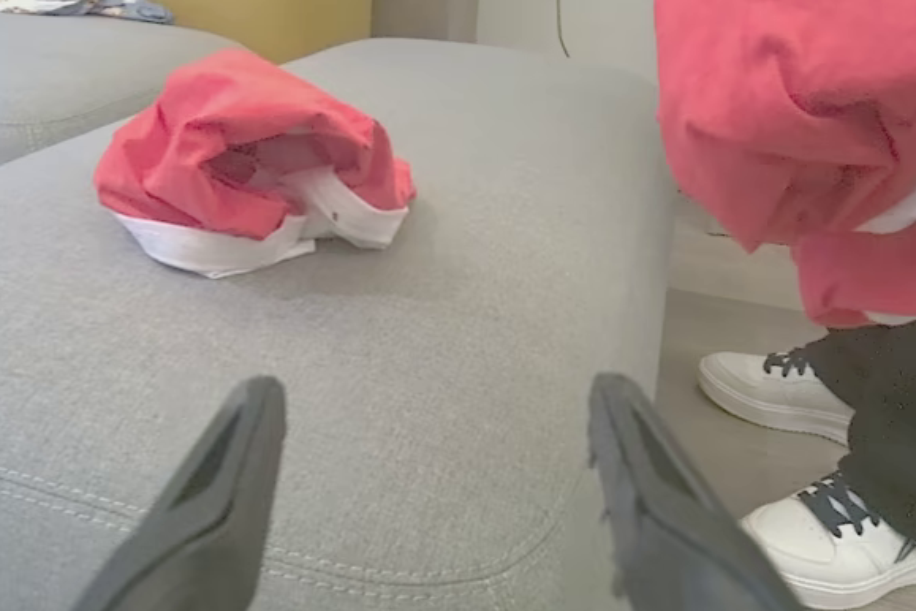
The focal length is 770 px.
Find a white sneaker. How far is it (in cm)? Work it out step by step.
Pixel: (847, 561)
Edge pixels: (847, 485), (882, 595)
Size in pixels = sqrt((882 - 847)**2 + (595 - 485)**2) = 115 px
Actual size ~ 11.2 cm
Depth = focal length * actual size / size in pixels = 770 * 11.2 / 115 = 75.0 cm
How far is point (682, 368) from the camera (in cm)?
113.0
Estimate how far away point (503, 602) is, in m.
0.315
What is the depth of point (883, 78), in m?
0.187
